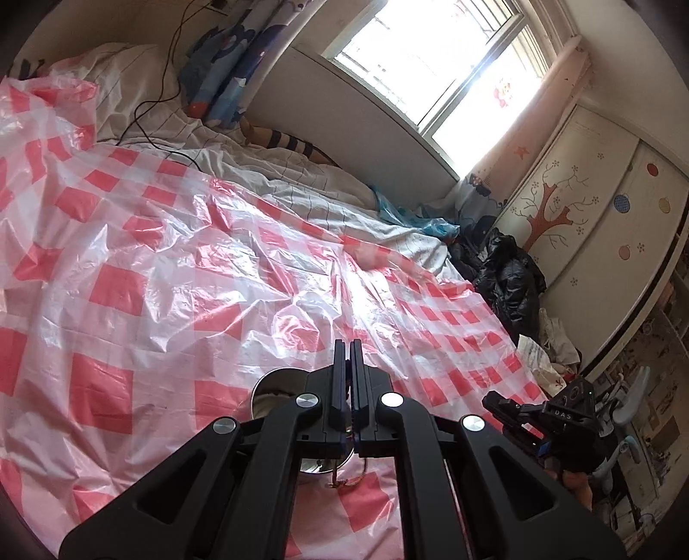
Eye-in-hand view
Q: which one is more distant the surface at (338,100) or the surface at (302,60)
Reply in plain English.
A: For the surface at (338,100) versus the surface at (302,60), the deeper object is the surface at (338,100).
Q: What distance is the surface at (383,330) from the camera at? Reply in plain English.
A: The surface at (383,330) appears at a camera distance of 44.7 cm.
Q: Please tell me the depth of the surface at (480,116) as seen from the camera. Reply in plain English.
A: The camera is separated from the surface at (480,116) by 118.8 cm.
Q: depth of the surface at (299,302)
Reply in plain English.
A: The estimated depth of the surface at (299,302) from the camera is 38.7 cm.
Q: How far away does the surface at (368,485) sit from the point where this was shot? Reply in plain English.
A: The camera is separated from the surface at (368,485) by 20.4 cm.
